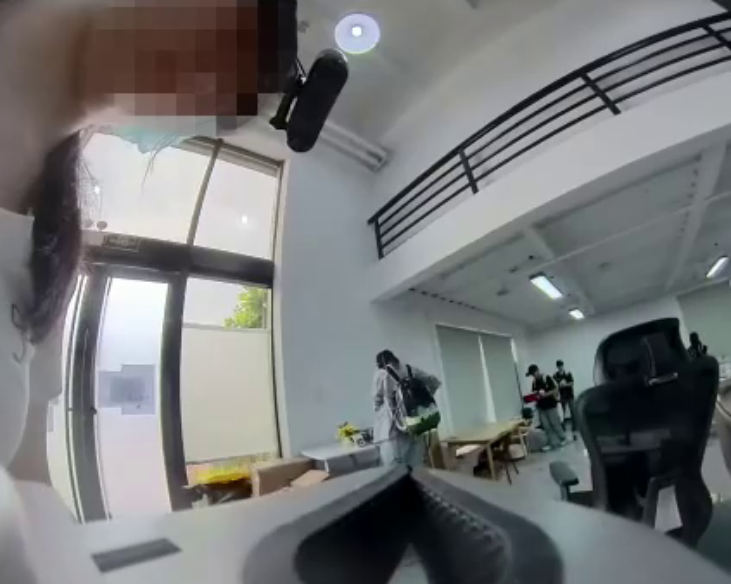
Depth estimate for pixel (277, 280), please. Close to 282.1 cm.
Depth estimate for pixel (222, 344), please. Close to 245.4 cm.
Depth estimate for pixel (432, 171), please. Close to 298.5 cm.
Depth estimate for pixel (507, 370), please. Close to 442.8 cm.
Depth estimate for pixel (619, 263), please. Close to 278.1 cm.
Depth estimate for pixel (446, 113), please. Close to 305.3 cm.
